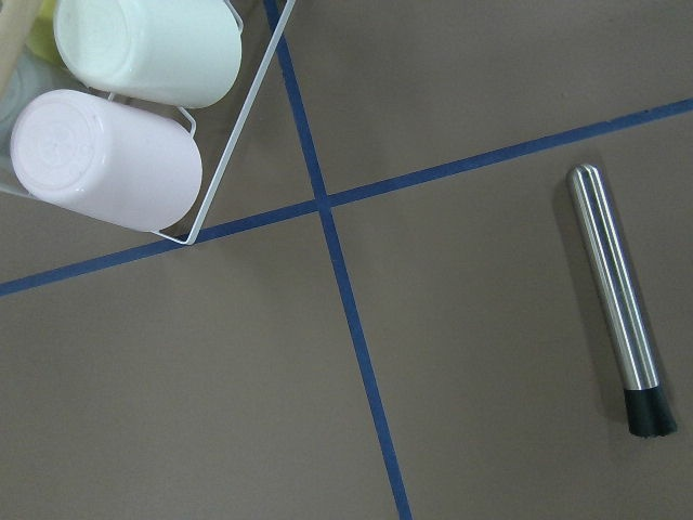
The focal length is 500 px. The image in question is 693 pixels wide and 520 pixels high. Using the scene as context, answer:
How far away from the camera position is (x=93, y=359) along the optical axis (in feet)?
1.333

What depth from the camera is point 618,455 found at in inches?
15.35

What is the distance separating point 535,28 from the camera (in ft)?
1.309

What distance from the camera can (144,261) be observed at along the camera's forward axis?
16.00 inches

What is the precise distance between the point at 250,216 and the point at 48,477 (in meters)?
0.268

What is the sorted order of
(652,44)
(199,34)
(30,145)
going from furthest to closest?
(652,44) > (199,34) > (30,145)

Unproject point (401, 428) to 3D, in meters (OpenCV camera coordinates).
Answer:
(0.043, 0.130, 0.397)

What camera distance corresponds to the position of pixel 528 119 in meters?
0.398

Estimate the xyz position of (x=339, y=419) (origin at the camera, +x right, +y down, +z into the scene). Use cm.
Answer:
(-0.6, 12.4, 39.8)

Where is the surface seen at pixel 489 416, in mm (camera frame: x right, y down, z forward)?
(112, 120, 394)

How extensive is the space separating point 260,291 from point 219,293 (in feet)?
0.109

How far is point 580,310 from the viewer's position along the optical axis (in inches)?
15.48

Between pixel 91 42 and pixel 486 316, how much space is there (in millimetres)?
318

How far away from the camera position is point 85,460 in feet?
1.328

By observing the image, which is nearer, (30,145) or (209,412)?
(30,145)

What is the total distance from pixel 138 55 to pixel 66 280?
23.1 cm

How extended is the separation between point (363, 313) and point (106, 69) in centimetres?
24.1

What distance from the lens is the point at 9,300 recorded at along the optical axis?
0.410m

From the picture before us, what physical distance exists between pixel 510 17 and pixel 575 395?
30.2 cm

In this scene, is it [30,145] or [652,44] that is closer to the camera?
[30,145]

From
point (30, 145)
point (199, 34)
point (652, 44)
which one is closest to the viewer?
point (30, 145)

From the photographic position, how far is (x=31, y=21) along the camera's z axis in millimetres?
244
